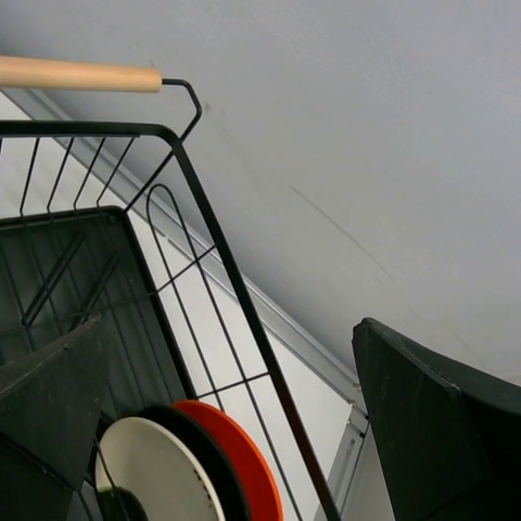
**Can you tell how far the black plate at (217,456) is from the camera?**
around 314 mm

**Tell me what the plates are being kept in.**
The plates are standing upright in a black wire dish rack.

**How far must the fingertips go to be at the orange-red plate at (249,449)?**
around 215 mm

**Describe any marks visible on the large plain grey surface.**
It has a thin, dark diagonal scratch-like line and a few faint smudges.

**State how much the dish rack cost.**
I can't tell what the rack cost, as no price is visible in the photo.

